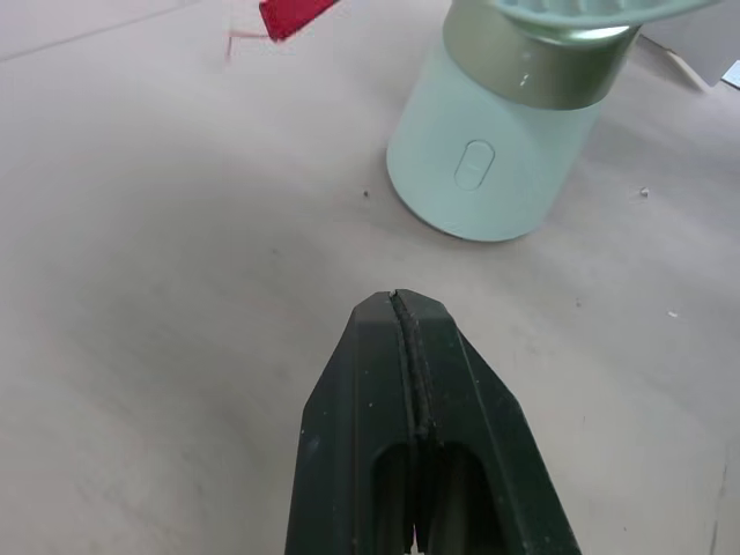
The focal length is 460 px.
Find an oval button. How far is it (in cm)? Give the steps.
Pixel: (474, 163)
Endpoints: (464, 188), (483, 142)
Size in pixels = sqrt((483 - 464)^2 + (188 - 142)^2) = 50 px
True size: about 1.9 cm
Depth = focal length * true size / size in pixels = 460 * 1.9 / 50 = 17.5 cm
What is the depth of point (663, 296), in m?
0.201
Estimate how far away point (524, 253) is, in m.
0.201
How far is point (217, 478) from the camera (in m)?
0.126
